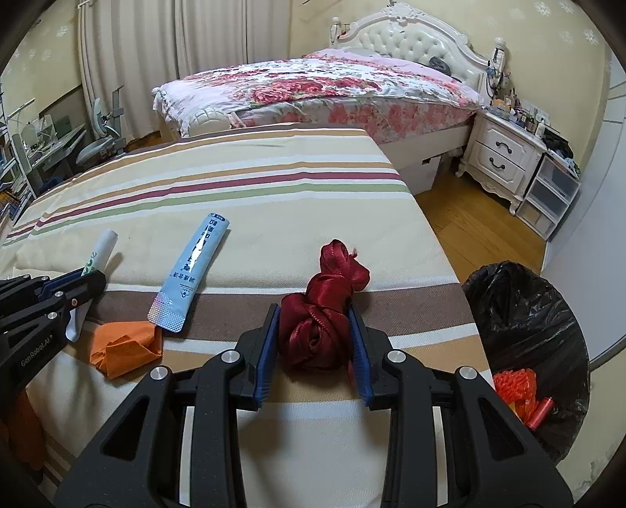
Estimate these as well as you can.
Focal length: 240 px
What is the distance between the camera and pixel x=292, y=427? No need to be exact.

0.09 m

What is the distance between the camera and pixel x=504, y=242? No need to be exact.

1.07 m

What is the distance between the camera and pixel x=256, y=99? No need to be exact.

0.48 m

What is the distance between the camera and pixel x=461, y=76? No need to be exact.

1.25 m

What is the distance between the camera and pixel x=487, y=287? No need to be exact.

0.23 m

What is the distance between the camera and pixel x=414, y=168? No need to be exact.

1.11 m

